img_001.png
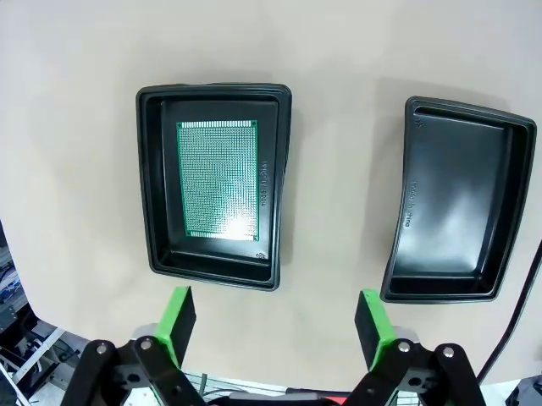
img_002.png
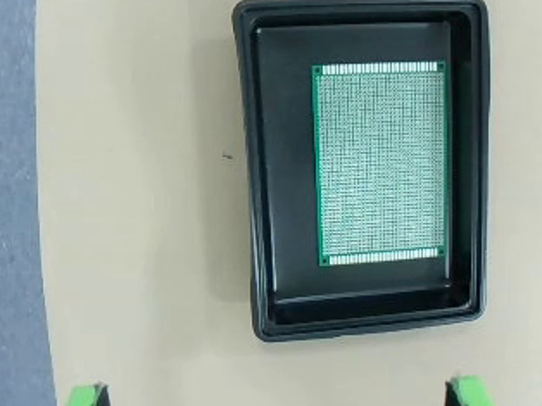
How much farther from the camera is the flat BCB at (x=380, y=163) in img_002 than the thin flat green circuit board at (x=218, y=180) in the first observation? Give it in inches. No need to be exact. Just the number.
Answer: 3
